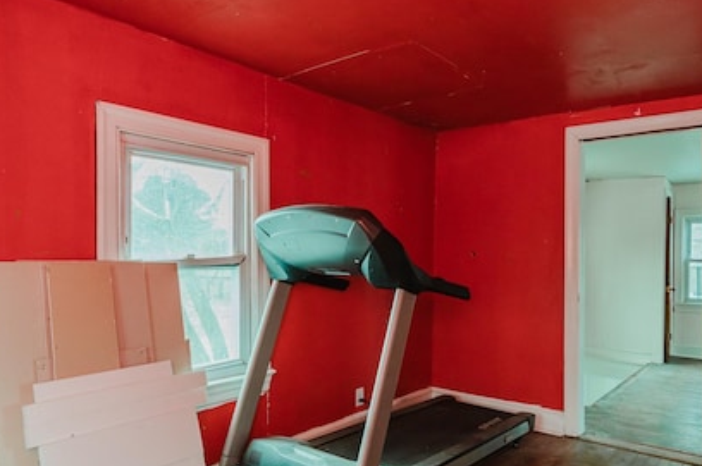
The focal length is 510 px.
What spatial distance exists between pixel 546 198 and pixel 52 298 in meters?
3.15

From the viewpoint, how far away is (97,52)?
240 cm

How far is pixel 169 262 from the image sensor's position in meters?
2.55

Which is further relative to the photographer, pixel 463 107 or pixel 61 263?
pixel 463 107

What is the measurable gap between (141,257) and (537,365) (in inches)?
111

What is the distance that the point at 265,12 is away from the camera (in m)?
2.32

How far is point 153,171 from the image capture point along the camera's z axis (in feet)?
8.66

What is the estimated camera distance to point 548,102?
11.3ft

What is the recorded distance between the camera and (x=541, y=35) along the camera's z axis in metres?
2.42

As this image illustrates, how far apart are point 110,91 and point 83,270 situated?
0.82 m

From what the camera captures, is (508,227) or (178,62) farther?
(508,227)

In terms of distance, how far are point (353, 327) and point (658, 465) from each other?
214 cm

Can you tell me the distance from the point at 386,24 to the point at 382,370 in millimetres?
1545

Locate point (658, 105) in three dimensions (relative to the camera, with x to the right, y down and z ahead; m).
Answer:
(2.02, -0.83, 3.27)

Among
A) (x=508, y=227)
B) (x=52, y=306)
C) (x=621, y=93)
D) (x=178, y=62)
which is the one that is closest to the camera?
(x=52, y=306)

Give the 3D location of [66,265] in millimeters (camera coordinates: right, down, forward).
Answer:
(-1149, 140, 2171)

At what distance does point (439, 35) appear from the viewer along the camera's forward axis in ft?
8.06

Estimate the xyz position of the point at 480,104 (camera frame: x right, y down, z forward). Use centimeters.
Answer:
(90, -88, 353)

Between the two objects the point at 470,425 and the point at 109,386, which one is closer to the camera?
the point at 109,386

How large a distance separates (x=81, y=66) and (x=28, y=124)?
35 cm

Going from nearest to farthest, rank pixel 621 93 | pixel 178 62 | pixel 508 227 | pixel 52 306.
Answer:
pixel 52 306, pixel 178 62, pixel 621 93, pixel 508 227

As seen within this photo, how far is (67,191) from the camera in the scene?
7.57 ft

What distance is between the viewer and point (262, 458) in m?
2.52
